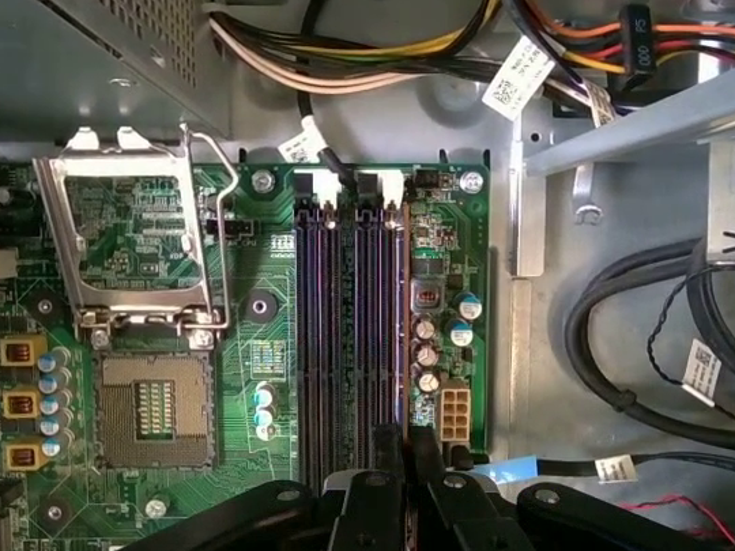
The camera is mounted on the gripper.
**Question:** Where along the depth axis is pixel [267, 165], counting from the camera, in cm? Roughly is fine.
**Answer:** I'd say 19 centimetres.

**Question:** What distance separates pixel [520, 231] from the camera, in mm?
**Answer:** That's 195 millimetres.

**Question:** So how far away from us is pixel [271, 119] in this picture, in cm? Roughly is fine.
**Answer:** Depth: 19 centimetres.

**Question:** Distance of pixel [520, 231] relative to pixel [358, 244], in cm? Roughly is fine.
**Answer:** About 6 centimetres apart.

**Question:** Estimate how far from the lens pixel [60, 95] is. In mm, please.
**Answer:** Roughly 128 millimetres.

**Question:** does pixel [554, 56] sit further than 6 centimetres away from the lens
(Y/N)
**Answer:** Y.

